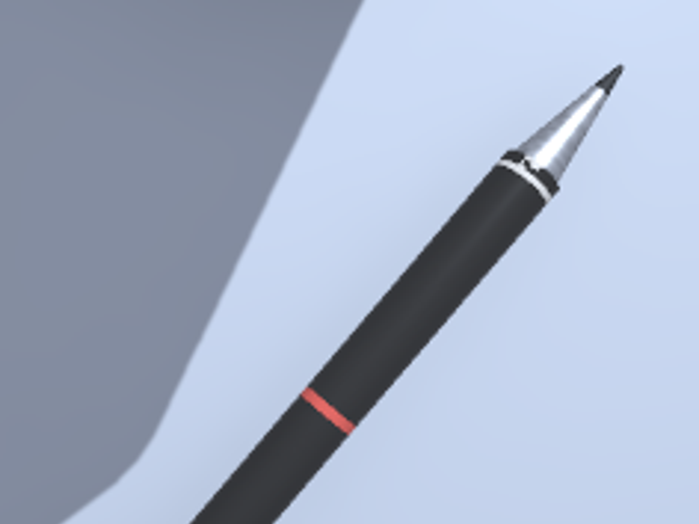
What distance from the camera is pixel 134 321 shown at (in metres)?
0.162

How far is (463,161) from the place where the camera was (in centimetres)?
17.3

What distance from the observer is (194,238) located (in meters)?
0.164

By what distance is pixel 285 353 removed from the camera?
6.60 inches

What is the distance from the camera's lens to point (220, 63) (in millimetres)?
164

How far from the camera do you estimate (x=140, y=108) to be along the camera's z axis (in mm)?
161

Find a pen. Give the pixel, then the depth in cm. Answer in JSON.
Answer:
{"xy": [348, 386], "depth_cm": 15.9}

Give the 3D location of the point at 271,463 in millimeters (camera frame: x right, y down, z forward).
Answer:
(-13, 33, 158)

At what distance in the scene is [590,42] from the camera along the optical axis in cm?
17.6

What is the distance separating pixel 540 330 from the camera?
17.7cm
